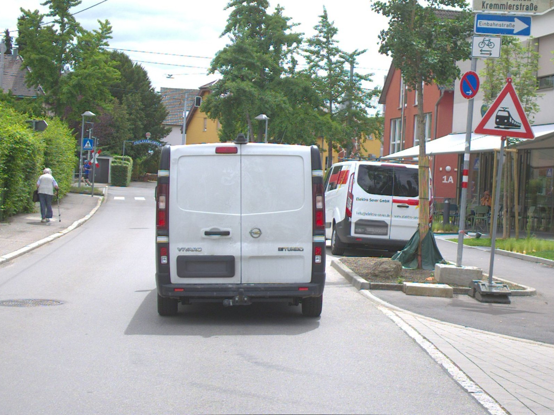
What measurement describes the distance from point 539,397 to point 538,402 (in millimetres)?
274

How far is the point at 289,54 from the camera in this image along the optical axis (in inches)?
2585

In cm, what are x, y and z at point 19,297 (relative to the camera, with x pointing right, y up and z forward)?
(-325, -113, 1500)

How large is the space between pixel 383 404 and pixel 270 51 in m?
57.4

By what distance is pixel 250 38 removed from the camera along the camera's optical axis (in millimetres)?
57183

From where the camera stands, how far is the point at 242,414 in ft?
26.2

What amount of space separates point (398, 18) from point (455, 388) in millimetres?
11521

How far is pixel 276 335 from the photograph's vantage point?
39.0 ft

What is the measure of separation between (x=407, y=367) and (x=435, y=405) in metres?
1.69

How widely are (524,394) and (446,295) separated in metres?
6.76

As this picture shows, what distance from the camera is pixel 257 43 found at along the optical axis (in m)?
57.0

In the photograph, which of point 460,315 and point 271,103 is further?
point 271,103

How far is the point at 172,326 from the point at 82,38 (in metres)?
53.3

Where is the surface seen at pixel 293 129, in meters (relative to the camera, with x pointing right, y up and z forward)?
(0.89, 4.15, 63.80)

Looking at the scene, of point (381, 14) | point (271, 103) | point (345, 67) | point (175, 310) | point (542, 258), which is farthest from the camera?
point (345, 67)

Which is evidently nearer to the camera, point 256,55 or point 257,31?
point 257,31

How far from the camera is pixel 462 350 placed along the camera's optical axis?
36.7ft

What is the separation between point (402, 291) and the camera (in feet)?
53.1

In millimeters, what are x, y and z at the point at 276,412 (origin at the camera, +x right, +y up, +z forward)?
(-1, -1392, 8125)

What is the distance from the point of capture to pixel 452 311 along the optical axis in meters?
14.6

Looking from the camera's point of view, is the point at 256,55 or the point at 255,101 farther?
the point at 256,55

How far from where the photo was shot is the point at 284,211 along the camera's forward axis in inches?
484

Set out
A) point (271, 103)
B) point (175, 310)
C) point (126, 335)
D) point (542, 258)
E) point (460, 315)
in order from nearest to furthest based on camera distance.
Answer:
point (126, 335) → point (175, 310) → point (460, 315) → point (542, 258) → point (271, 103)
